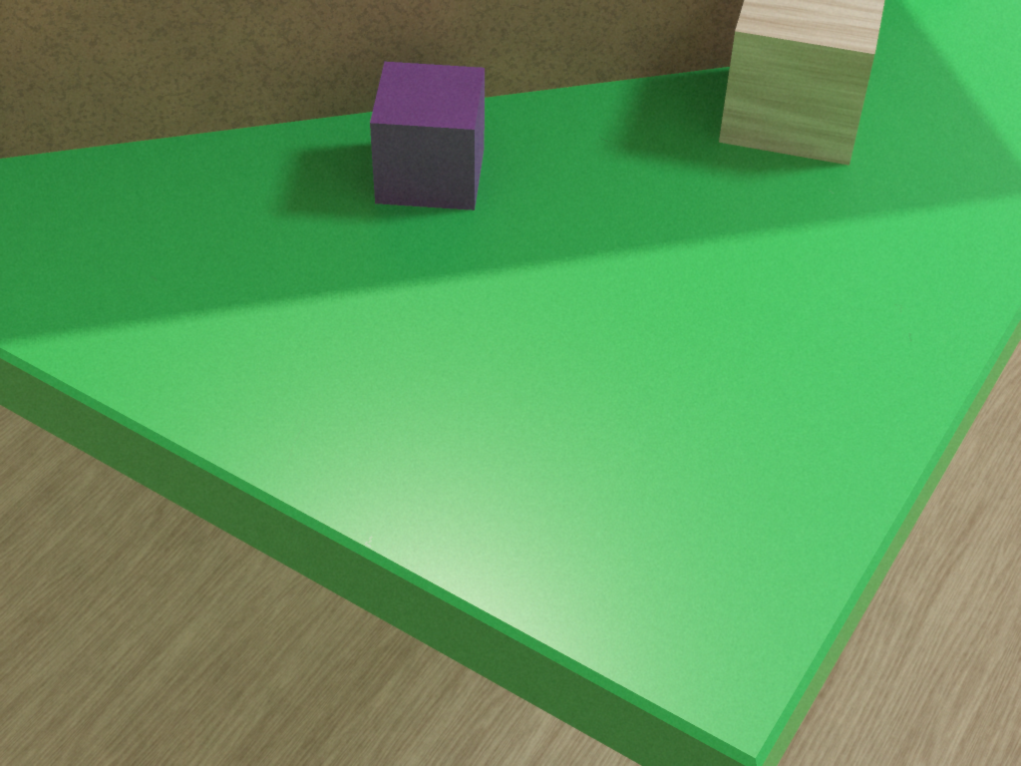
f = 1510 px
Operator: Point x=726, y=684 or the block @ x=428, y=135, farther from camera? Answer in JSON.
Robot: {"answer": "block @ x=428, y=135"}
Operator: Using depth, how far is the block @ x=428, y=135 from point x=726, y=684? In centimeters, please. Answer in JSON.
Robot: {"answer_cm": 20.0}
Operator: How far from the camera would you say point x=194, y=702 is? In centimeters, please. Answer in JSON.
Robot: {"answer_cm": 114.1}
Operator: distance point x=587, y=318 and point x=194, y=702
In centimeters, please. Answer in JSON.
Robot: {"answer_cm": 77.1}
Operator: Quick check: how far is point x=952, y=279 from point x=28, y=109? In centimeters, please. Answer in JSON.
Robot: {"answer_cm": 30.7}
Operator: How distant is point x=413, y=28 from point x=135, y=93? In centimeters, please. Answer in JSON.
Robot: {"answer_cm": 9.6}
Operator: How far back from the lens is point x=413, y=28? In centimeters, please. Answer in JSON.
Robot: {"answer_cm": 51.3}
